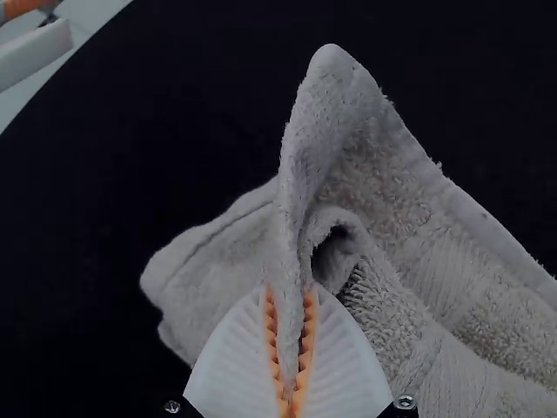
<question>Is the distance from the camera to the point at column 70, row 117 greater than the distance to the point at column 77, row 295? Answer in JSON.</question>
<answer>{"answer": true}</answer>
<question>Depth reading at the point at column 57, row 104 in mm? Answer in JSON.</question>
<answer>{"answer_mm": 354}</answer>
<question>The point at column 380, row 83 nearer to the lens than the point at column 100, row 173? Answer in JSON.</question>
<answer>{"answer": true}</answer>
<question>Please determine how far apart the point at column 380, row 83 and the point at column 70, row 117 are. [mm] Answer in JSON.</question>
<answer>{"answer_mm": 239}</answer>
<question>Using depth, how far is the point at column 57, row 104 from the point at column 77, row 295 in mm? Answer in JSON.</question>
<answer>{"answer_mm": 191}</answer>
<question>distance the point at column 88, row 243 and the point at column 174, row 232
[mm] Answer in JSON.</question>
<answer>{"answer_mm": 63}</answer>
